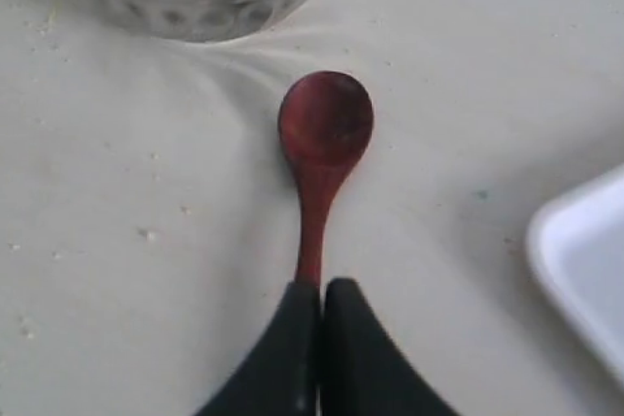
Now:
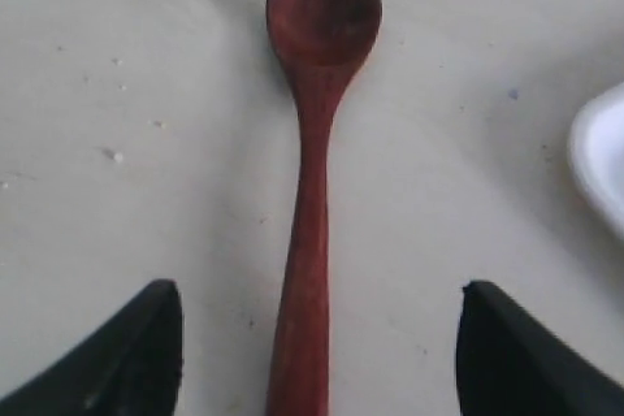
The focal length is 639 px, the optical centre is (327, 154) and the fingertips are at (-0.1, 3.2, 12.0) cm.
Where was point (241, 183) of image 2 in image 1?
[250, 262]
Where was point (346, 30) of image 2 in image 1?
[344, 137]
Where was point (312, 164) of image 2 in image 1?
[310, 247]
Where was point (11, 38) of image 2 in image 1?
[68, 135]
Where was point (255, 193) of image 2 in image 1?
[261, 270]
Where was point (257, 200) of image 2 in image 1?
[262, 277]
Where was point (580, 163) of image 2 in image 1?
[535, 255]
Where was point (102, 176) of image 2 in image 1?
[137, 251]
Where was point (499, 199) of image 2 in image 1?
[467, 284]
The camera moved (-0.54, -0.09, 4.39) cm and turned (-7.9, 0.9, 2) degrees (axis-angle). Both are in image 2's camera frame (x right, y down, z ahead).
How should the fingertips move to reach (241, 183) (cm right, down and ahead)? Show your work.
Same point in image 1: (250, 262)
Lens distortion: small
With the camera's turn undone = (250, 262) rotated by (7.9, -0.9, -2) degrees = (243, 176)
Shift in y = 176 - 183 = -7 px, too small to triangulate
Estimated depth ~ 20.2 cm
Right of the camera = (x - centre x) * depth / focal length = (241 - 327) * 20.2 / 639 = -2.7 cm
Down from the camera = (y - centre y) * depth / focal length = (183 - 154) * 20.2 / 639 = 0.9 cm
From the fingertips = (right, down, depth) - fingertips = (-2.7, 0.9, 20.2) - (-0.1, 3.2, 12.0) = (-2.6, -2.3, 8.2) cm
If I closed now, would that point be between the fingertips? no
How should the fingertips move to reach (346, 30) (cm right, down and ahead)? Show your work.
Same point in image 1: (344, 137)
Lens distortion: small
With the camera's turn undone = (344, 137) rotated by (7.9, -0.9, -2) degrees = (332, 48)
Shift in y = 48 - 30 = 18 px
Pixels from centre = 48 - 154 = -106 px
Depth = (focal length * move down - pixels from centre * move ahead) / shift = (639 * (-0.09) - (-106) * 4.39) / 18 = (-57.51 - (-465.34)) / 18 = 407.83 / 18 = 22.7 cm
Right of the camera = (x - centre x) * depth / focal length = (346 - 327) * 22.7 / 639 = 0.7 cm
Down from the camera = (y - centre y) * depth / focal length = (30 - 154) * 22.7 / 639 = -4.4 cm
From the fingertips = (right, down, depth) - fingertips = (0.7, -4.4, 22.7) - (-0.1, 3.2, 12.0) = (0.8, -7.6, 10.7) cm
If I closed now, would that point be between the fingertips? no
